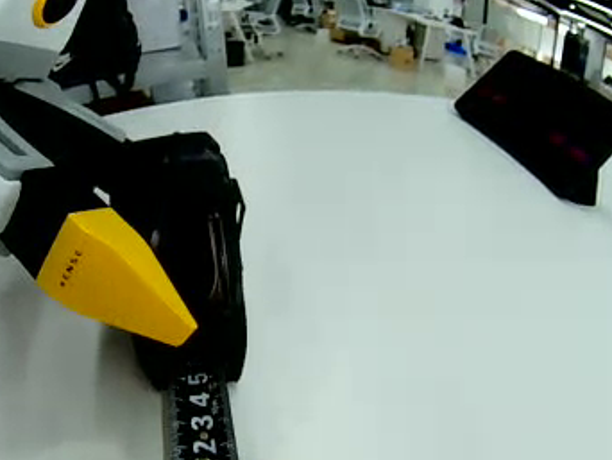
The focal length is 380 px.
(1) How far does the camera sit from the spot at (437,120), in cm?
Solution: about 44.6 centimeters
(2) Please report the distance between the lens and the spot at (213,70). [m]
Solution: about 0.842 meters
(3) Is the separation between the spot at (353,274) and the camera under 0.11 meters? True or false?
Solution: false
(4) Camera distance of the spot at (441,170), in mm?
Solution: about 331 millimeters
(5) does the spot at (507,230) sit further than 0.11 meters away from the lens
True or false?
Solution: true
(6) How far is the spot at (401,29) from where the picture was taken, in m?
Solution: about 4.147 meters
